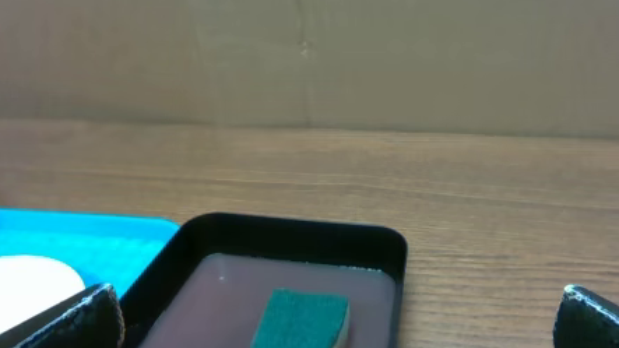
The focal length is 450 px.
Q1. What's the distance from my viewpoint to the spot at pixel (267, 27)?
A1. 0.593 m

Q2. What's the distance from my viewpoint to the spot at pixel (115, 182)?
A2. 0.551 m

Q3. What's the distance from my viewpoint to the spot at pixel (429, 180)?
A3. 0.496 m

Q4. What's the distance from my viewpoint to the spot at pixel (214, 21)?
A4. 0.607 m

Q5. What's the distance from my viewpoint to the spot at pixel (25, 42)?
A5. 0.731 m

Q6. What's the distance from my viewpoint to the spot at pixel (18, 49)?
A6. 0.744 m

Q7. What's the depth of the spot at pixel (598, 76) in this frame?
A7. 0.518 m

